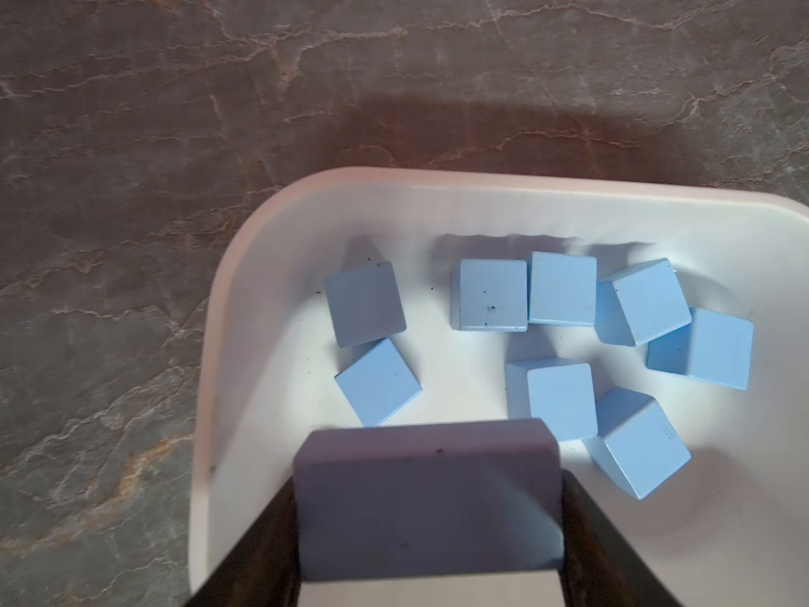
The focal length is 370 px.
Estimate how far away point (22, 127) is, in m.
0.184
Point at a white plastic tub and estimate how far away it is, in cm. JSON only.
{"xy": [775, 525], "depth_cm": 16.0}
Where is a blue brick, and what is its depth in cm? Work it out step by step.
Pixel: (705, 351)
Edge pixels: (695, 378), (711, 311)
Apparent span = sqrt((711 - 695)^2 + (378 - 311)^2) = 69 px
True span ≈ 2.9 cm
Distance from the camera = focal length * true span / apparent span = 370 * 2.9 / 69 = 15.6 cm
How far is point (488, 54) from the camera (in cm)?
20.6
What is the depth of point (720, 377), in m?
0.166
